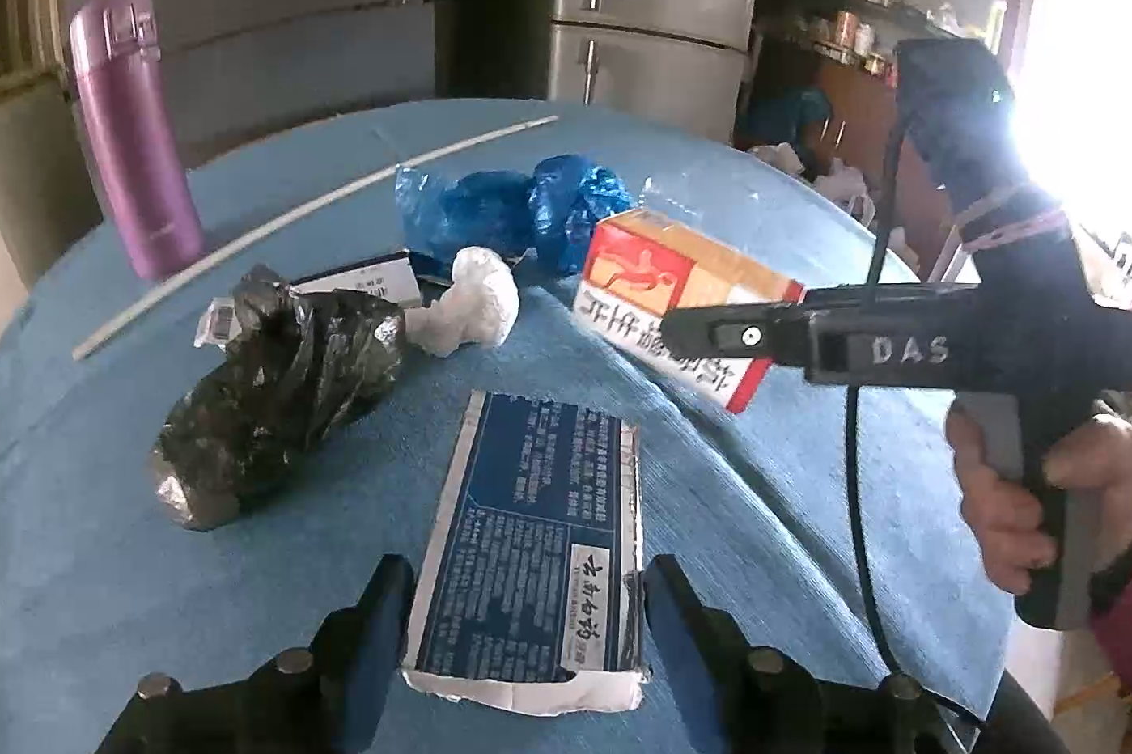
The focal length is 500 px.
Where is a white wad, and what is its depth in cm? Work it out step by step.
Pixel: (473, 307)
Edges: (423, 351), (510, 269)
Apparent size = √((510 - 423)² + (351 - 269)²) = 120 px
Real size ≈ 5.4 cm
Distance = focal length × real size / apparent size = 500 × 5.4 / 120 = 22.5 cm
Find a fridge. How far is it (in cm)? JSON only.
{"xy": [647, 36], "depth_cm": 70.4}
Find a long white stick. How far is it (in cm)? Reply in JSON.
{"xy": [298, 213], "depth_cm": 32.6}
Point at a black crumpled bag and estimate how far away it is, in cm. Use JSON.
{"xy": [275, 400], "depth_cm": 14.5}
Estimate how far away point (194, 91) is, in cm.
45.0
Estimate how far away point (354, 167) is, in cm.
39.4
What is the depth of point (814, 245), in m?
0.351
